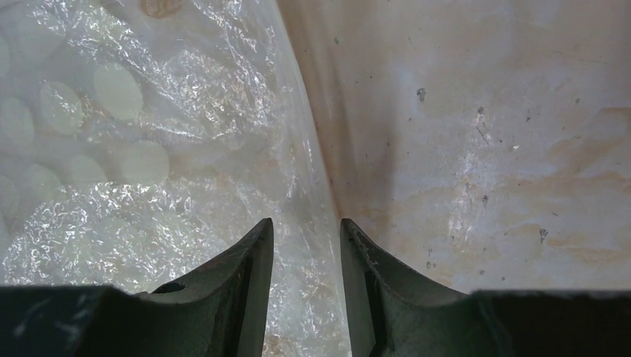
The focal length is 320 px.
The camera's distance to point 87,227 comes out to 20.7 centimetres.
Seen from the camera, point 377,81 lies at a depth of 14.4 centimetres.
Between point 155,109 and point 486,132, the nearer to the camera turns out to be point 486,132.
The distance from the camera to point 170,219 is 19.0 centimetres.
Point 170,98 sits 16.9 centimetres from the camera.
